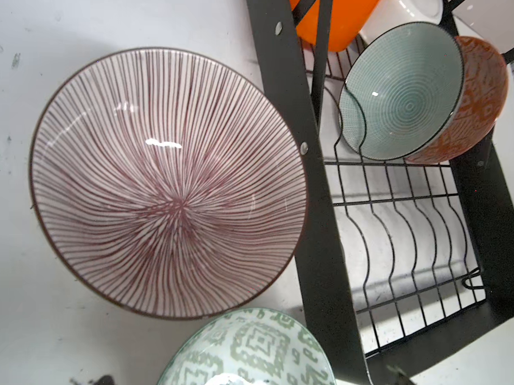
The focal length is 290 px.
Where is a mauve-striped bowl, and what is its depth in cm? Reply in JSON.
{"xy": [167, 182], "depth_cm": 16.5}
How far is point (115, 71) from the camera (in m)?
0.126
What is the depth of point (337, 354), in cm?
19.2
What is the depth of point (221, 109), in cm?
15.6
